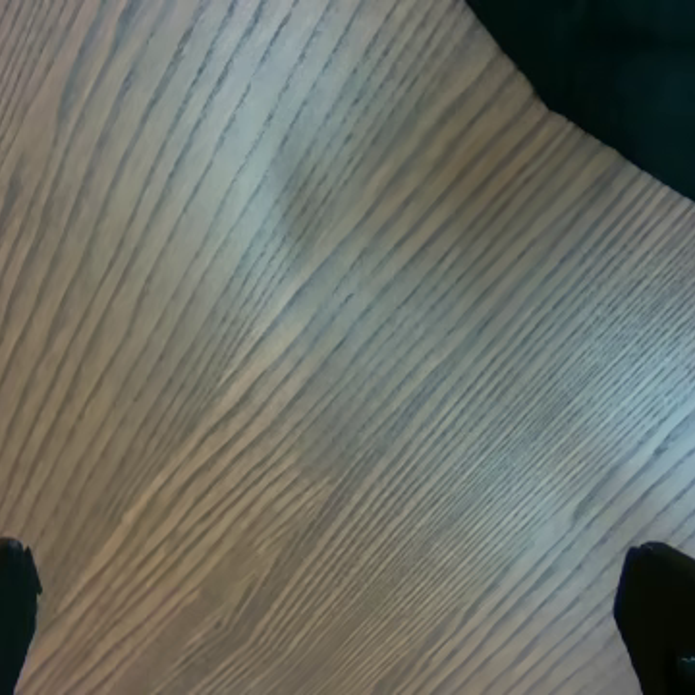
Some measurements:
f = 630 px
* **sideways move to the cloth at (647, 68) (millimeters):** 112 to the right
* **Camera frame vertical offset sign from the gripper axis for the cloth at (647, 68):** up
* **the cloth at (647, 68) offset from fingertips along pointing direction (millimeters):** 168
